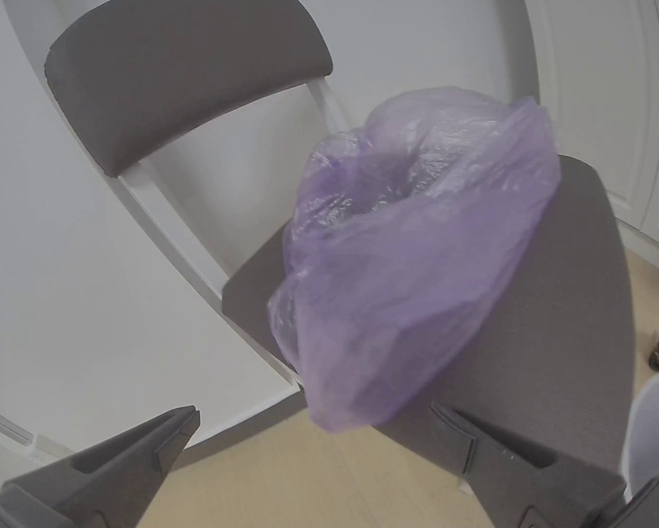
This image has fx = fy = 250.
Question: what is distance of the point at (451, 100) to the camera
Reply in plain English.
Answer: It's about 10.2 inches away.

Question: Which sits closer to the camera, the point at (81, 263) or the point at (226, 340), in this frame? Reply in plain English.
Answer: I'd say the point at (81, 263).

Question: Is the point at (152, 185) farther from the camera than the point at (143, 320)?
Answer: No.

Question: how far is the point at (226, 340) from the point at (143, 320) in real life
Reply in plain English.
Answer: Somewhere around 5.5 inches.

